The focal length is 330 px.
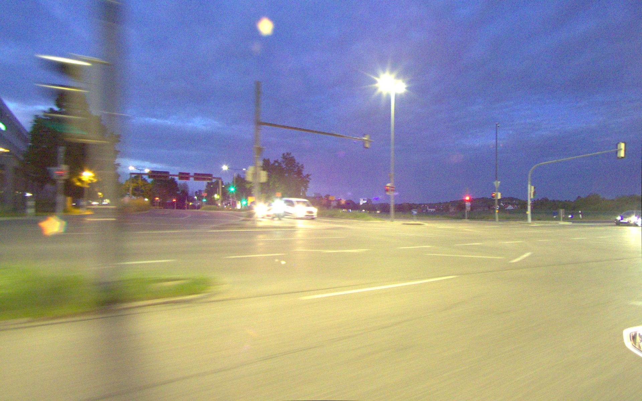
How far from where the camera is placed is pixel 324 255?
9.20 meters

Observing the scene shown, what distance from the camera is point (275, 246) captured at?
1067cm

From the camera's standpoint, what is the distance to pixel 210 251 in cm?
945

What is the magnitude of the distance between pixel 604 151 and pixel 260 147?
2844 centimetres

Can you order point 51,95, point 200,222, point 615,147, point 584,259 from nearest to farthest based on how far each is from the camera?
point 51,95, point 584,259, point 200,222, point 615,147

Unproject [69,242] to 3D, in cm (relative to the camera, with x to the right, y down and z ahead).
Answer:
(-790, 119, 1023)

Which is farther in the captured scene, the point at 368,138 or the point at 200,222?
the point at 368,138

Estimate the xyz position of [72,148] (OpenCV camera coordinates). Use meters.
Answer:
(-26.00, -5.45, 34.06)

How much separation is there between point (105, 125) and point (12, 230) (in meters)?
12.3

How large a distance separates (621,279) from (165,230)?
51.4 ft

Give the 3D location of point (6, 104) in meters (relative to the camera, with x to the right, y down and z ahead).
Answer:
(-49.68, -14.83, 51.62)

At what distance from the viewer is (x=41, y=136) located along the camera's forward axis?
3373 cm

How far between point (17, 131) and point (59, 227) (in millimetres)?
65638

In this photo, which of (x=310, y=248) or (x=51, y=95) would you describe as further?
(x=310, y=248)

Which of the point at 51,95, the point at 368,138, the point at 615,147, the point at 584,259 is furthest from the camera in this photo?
the point at 615,147

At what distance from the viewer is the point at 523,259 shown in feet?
30.6

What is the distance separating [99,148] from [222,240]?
7.43 m

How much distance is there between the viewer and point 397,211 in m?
47.2

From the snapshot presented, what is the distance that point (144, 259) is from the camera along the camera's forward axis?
25.3 feet

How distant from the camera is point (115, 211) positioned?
4.83 m

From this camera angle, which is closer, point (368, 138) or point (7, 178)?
point (368, 138)

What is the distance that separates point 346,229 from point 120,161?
46.0 feet

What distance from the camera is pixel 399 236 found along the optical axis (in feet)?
49.9
